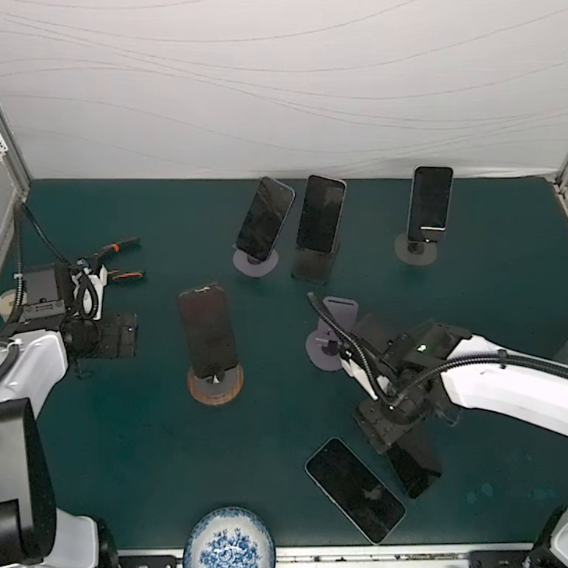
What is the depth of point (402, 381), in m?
0.626
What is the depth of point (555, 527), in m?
0.672
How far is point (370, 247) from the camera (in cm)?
113.1
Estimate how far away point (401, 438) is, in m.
0.754
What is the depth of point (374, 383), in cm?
68.1
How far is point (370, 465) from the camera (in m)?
0.851
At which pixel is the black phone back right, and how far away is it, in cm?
(428, 179), 103.4 cm
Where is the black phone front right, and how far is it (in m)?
(331, 464), 0.849 m
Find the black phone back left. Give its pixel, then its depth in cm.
(271, 207), 101.1 cm
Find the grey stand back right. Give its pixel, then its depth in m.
(413, 252), 1.129 m
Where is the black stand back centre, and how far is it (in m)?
(308, 264), 1.106 m
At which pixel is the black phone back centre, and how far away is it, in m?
(321, 219), 1.033 m
